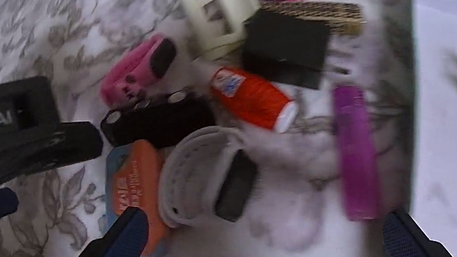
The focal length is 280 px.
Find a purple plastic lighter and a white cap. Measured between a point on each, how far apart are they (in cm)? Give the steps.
Purple plastic lighter: at (357, 152), depth ≈ 15.3 cm
White cap: at (285, 117), depth ≈ 16.0 cm
Difference in the image plane ≈ 4.5 cm
Depth difference = 16.0 − 15.3 = 0.7 cm
Straight-line distance = √(difference in the image plane² + depth difference²) = √(4.5² + 0.7²) = 4.6 cm
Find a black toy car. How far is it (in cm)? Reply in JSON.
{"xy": [162, 120], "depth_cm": 15.4}
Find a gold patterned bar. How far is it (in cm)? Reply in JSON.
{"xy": [322, 12], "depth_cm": 18.7}
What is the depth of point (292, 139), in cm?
17.0
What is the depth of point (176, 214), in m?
0.146
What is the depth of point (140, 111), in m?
0.155
